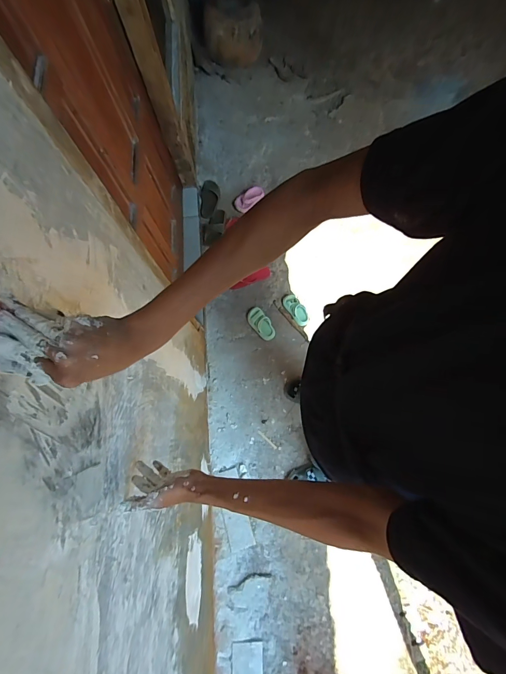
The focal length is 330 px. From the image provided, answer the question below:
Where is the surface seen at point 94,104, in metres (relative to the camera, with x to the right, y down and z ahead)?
(-0.395, -0.583, 0.823)

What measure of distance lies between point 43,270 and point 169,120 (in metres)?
1.252

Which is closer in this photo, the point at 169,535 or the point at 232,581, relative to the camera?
the point at 169,535

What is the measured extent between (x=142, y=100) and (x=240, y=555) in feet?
5.896

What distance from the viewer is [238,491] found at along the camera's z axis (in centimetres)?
48.8

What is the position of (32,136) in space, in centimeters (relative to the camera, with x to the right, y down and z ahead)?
(-28.4, -26.1, 43.0)

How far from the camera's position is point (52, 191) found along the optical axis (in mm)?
461

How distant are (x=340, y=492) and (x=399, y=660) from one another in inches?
55.14

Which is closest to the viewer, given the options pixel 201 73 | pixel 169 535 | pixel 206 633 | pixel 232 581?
pixel 169 535

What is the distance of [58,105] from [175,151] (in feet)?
3.048

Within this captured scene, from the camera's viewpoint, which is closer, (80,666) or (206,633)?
(80,666)

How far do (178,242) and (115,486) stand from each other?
118.7 centimetres

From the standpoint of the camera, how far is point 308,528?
16.33 inches

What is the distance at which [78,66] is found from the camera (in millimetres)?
747

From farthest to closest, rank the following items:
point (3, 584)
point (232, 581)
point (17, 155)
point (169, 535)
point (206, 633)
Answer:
1. point (232, 581)
2. point (206, 633)
3. point (169, 535)
4. point (17, 155)
5. point (3, 584)

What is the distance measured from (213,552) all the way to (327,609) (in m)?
0.488

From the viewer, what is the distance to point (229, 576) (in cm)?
132.8

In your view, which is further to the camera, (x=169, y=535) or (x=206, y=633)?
(x=206, y=633)

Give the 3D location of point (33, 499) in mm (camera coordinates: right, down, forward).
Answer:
(-245, 181, 389)

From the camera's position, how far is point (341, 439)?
47.2 cm

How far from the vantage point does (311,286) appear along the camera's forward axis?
5.034 feet

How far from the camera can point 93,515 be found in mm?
506

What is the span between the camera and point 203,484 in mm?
523
